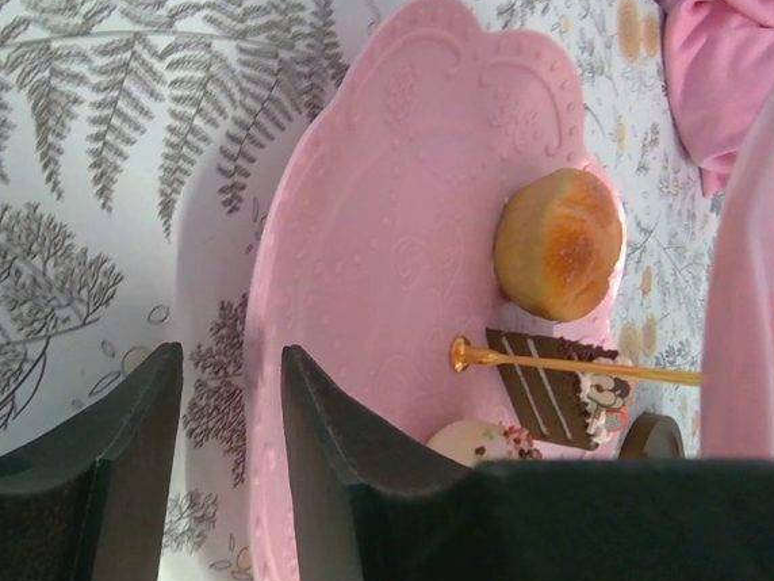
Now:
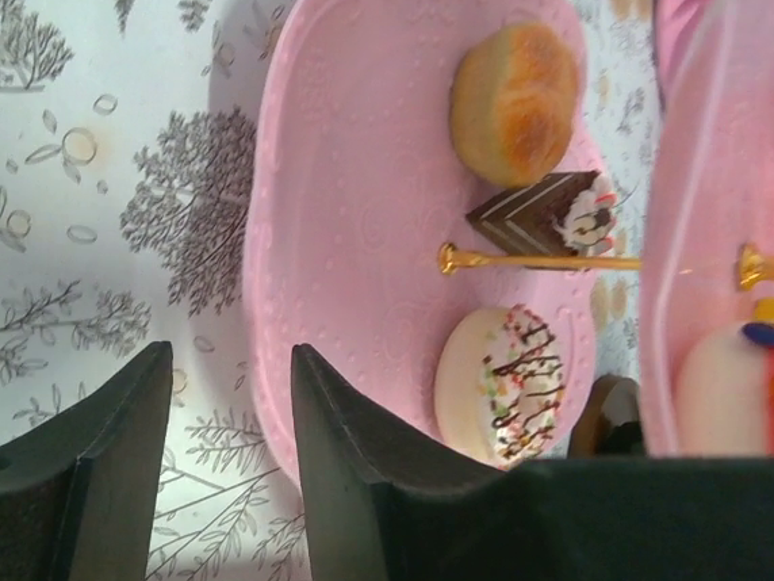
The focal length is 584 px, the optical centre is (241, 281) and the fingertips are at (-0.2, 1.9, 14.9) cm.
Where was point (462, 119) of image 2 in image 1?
[511, 224]
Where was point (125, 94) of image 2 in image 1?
[175, 297]
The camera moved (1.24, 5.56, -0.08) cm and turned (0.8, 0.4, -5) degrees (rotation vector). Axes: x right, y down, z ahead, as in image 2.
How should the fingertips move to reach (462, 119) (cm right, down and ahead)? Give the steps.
In image 1: (511, 224)
Lens distortion: small
Without the rotation = (511, 224) rotated by (-0.8, -0.4, 5) degrees = (509, 256)
Shift in y = 256 - 119 = 137 px
Pixels from centre = 256 - 281 = -25 px
Depth = (focal length * move down - pixels from centre * move ahead) / shift = (584 * 5.56 - (-25) * (-0.08)) / 137 = (3247.04 - 2) / 137 = 3245.04 / 137 = 23.7 cm
Right of the camera = (x - centre x) * depth / focal length = (462 - 241) * 23.7 / 584 = 9.0 cm
Down from the camera = (y - centre y) * depth / focal length = (119 - 281) * 23.7 / 584 = -6.6 cm
Offset = (right, down, depth) - fingertips = (9.0, -6.6, 23.7) - (-0.2, 1.9, 14.9) = (9.2, -8.5, 8.8) cm
Between the fingers? no
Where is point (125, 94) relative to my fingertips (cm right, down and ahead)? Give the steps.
In image 1: (175, 297)
Lens distortion: small
Without the rotation = (175, 297) rotated by (-0.8, -0.4, 5) degrees = (169, 299)
Shift in y = 299 - 94 = 205 px
Pixels from centre = 299 - 281 = 18 px
Depth = (focal length * move down - pixels from centre * move ahead) / shift = (584 * 5.56 - 18 * (-0.08)) / 205 = (3247.04 - (-1.44)) / 205 = 3248.48 / 205 = 15.8 cm
Right of the camera = (x - centre x) * depth / focal length = (125 - 241) * 15.8 / 584 = -3.1 cm
Down from the camera = (y - centre y) * depth / focal length = (94 - 281) * 15.8 / 584 = -5.1 cm
Offset = (right, down, depth) - fingertips = (-3.1, -5.1, 15.8) - (-0.2, 1.9, 14.9) = (-2.9, -7.0, 0.9) cm
Between the fingers? no
